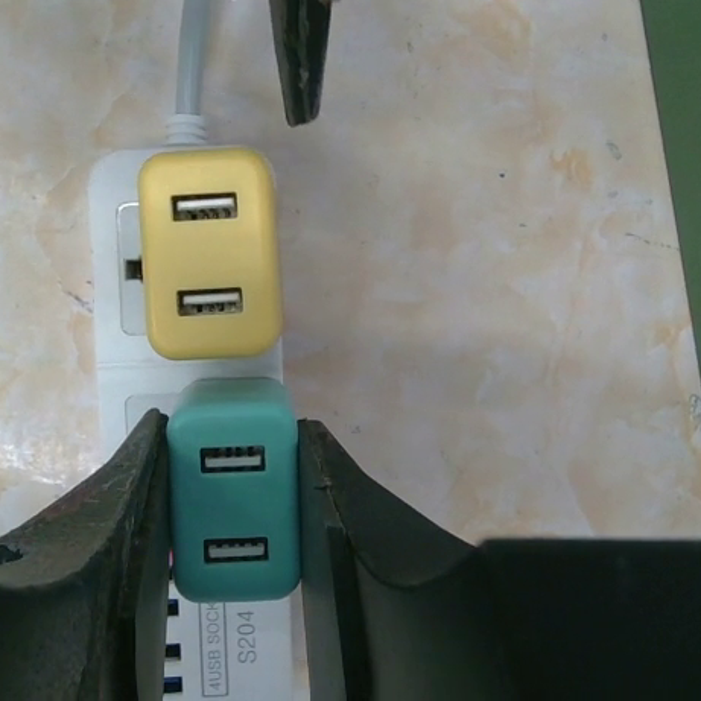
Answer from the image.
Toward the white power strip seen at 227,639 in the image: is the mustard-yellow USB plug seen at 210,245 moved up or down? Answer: down
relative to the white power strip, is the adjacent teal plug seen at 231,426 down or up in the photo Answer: up
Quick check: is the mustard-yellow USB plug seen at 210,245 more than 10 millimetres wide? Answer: Yes.
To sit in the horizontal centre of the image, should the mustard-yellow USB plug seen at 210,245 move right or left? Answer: right
